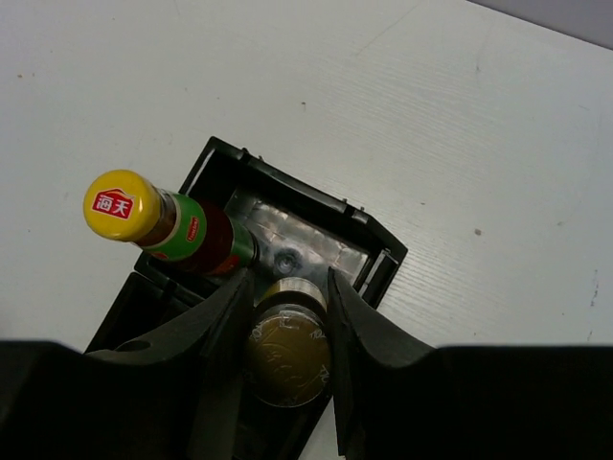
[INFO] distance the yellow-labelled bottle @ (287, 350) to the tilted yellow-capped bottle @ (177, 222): 12 centimeters
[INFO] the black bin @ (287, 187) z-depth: 28 centimeters
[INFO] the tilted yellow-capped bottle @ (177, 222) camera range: 20 centimeters
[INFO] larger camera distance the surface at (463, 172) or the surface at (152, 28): The surface at (152, 28)
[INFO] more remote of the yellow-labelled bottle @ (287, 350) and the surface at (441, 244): The surface at (441, 244)
